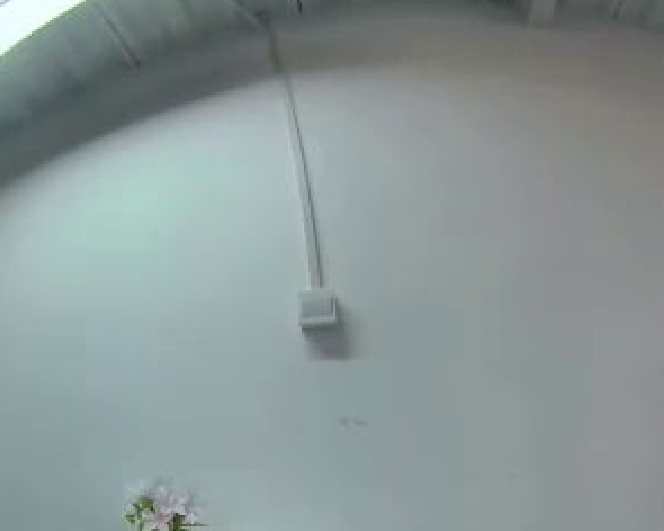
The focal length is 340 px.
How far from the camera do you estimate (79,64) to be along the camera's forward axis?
3.806 feet

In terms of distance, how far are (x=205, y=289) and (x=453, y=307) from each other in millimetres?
593

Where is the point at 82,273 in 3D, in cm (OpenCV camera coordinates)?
(-76.0, -1.6, 88.2)

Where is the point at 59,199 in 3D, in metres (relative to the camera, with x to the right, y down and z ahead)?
(-0.957, -0.314, 1.016)

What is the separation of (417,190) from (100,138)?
1111 millimetres

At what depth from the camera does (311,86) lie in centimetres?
110.5

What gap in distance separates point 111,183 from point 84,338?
1.816ft

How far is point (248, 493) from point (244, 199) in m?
0.76

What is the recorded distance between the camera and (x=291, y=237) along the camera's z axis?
88.9 cm

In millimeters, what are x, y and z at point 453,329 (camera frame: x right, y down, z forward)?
(273, 131, 789)

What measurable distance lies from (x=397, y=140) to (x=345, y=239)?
33.5 centimetres

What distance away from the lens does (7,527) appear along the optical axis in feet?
1.70

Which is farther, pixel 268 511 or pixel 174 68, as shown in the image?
pixel 174 68

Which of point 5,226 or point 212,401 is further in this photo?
point 5,226

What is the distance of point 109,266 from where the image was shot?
0.89 metres

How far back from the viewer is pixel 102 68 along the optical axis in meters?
1.22

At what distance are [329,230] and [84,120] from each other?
45.05 inches

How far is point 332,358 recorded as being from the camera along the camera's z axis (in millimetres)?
765

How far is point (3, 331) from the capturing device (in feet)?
2.65

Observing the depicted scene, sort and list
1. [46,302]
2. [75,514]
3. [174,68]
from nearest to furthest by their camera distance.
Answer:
[75,514], [46,302], [174,68]

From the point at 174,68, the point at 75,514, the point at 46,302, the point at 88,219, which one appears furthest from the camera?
the point at 174,68

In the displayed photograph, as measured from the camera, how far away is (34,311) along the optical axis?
2.740 feet
